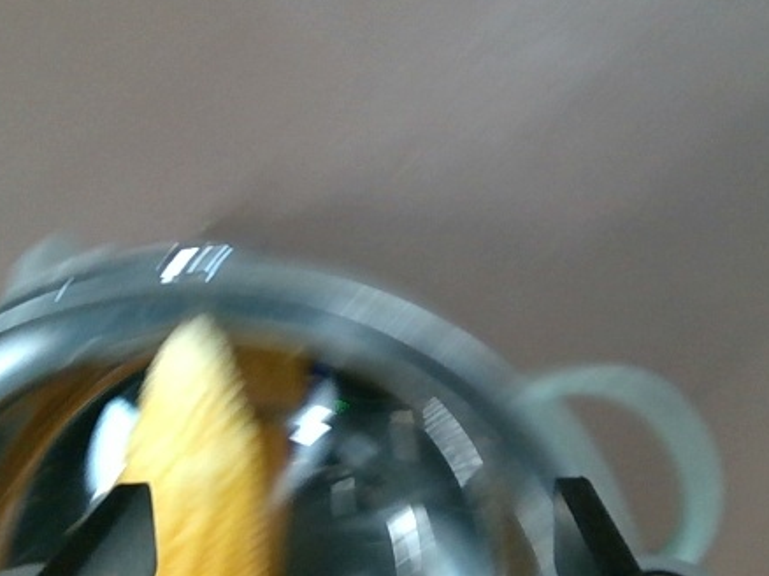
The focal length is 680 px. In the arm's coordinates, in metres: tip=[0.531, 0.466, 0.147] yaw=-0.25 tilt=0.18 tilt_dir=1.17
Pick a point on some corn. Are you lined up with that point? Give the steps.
Corn: pixel (199, 506)
Going straight down, the gripper lands at: (365, 417)
Gap right in the image ≈ -0.047 m
Gap up in the image ≈ -0.014 m
Image right, in the arm's axes = (cos(yaw), sin(yaw)) = (cos(-0.25), sin(-0.25)) = (0.969, -0.247)
Image up, in the arm's axes = (-sin(yaw), cos(yaw)) = (0.247, 0.969)
Move = gap right · image right + gap up · image up = -0.047 · (0.969, -0.247) + (-0.014) · (0.247, 0.969) = (-0.049, -0.002) m
Target = tip + move = (0.531, 0.466) + (-0.049, -0.002) = (0.482, 0.464) m
Distance to move = √((-0.049)² + (-0.002)²) = 0.049 m
Lined up (within 0.02 m)? 0.049 ≥ 0.02, so no
